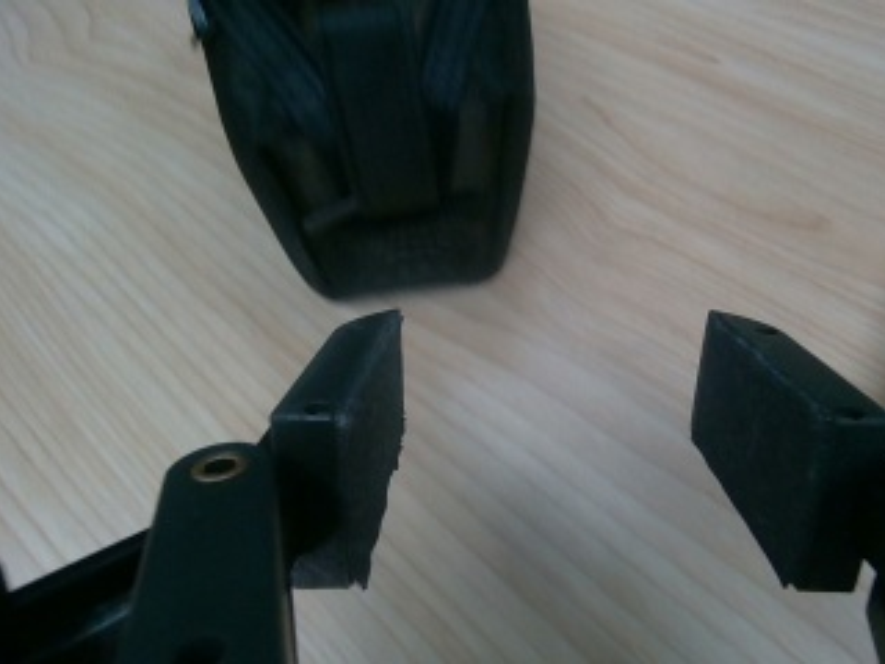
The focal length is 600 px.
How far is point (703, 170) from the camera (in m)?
0.207
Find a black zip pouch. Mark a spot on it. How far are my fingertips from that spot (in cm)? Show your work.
Where the fingertips would meet: pixel (538, 366), depth ≈ 11.2 cm
Black zip pouch: pixel (377, 89), depth ≈ 12.7 cm
Forward = object depth - fingertip depth = 12.7 - 11.2 = 1.5 cm
Right of the fingertips ≈ -3.3 cm
Down from the fingertips ≈ -5.8 cm
Total distance = sqrt(forward^2 + right^2 + down^2) = sqrt(1.5^2 + (-3.3)^2 + (-5.8)^2) = 6.8 cm
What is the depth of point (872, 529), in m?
0.069
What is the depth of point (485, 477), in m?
0.144
